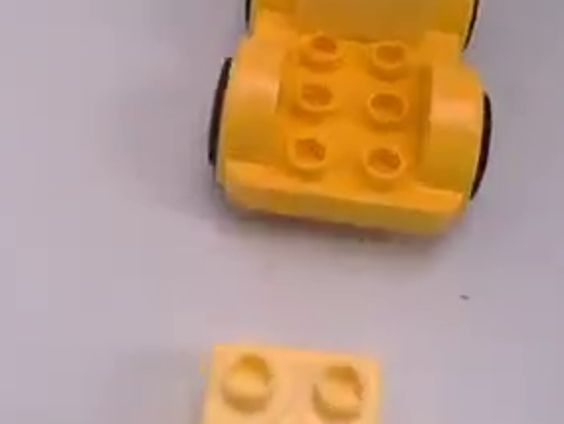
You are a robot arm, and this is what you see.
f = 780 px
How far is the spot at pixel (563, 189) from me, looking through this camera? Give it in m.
roughly 0.192 m
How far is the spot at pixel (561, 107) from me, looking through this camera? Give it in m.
roughly 0.206 m
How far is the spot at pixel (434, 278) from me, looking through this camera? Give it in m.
roughly 0.176 m
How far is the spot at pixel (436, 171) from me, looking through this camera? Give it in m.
roughly 0.163 m
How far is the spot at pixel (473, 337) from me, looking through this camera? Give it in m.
roughly 0.169 m
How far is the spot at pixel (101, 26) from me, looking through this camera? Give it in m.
roughly 0.212 m
